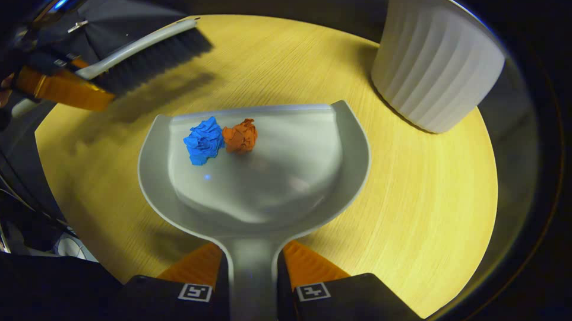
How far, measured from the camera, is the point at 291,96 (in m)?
0.26

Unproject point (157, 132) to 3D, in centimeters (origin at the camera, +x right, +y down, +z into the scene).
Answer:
(-12.9, -3.2, 15.8)

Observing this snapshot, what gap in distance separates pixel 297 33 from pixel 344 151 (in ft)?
1.26

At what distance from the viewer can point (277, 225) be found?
15.4 cm

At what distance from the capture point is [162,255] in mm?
146

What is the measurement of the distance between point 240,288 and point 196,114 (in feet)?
0.59

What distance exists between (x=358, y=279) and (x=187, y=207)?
15.0 centimetres

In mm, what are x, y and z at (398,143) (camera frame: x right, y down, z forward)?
(157, -25, 229)

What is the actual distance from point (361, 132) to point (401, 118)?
0.506 feet

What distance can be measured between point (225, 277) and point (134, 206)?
0.17m

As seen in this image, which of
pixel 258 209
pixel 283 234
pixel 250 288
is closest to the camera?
pixel 250 288

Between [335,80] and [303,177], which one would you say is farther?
[335,80]

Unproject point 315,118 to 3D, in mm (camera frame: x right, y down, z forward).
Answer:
(31, -49, 190)

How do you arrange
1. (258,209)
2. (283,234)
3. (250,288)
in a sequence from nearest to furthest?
(250,288) → (283,234) → (258,209)

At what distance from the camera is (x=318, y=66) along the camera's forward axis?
29.7 centimetres

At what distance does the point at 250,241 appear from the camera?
11.3 centimetres

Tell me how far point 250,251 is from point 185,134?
0.484 ft

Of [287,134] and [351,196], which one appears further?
[287,134]

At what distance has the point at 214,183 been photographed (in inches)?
6.60

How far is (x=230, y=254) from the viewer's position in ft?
0.33

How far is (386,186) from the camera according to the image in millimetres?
199

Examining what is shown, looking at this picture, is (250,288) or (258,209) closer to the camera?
(250,288)

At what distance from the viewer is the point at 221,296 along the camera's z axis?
6.3cm
